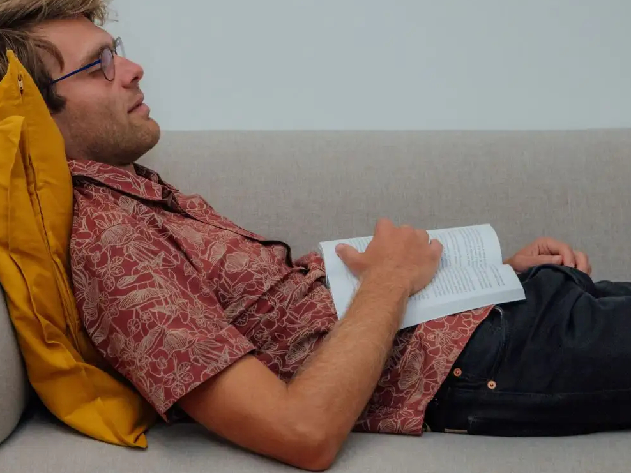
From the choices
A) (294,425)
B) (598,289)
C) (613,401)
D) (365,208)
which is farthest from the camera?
(365,208)

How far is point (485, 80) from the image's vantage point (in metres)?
2.30

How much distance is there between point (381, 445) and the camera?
133cm

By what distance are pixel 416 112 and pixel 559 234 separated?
0.53 metres

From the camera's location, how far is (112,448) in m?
1.29

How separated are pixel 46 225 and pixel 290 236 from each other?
2.47ft

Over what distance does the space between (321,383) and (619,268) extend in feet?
3.59

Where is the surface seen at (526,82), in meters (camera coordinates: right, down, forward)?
(0.58, -0.42, 2.31)

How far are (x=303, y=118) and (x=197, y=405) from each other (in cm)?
121

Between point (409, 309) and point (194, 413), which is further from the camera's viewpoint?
point (409, 309)

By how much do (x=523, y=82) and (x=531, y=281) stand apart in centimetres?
92

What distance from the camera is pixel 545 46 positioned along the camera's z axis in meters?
2.30

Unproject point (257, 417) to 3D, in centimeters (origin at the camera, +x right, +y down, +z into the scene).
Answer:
(-8, 25, 117)

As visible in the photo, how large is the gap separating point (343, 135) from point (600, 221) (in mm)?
650

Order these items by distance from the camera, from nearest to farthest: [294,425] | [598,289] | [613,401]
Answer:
[294,425] → [613,401] → [598,289]

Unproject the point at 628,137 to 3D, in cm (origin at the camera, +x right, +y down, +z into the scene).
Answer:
(77, -24, 209)

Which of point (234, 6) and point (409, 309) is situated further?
point (234, 6)

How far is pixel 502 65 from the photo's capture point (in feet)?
7.54

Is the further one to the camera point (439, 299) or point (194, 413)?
point (439, 299)

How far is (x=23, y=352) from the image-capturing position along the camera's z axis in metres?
1.34

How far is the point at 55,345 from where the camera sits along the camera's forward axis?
132 centimetres

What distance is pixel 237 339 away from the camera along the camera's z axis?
4.02ft

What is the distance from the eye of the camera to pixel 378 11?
2.25 meters
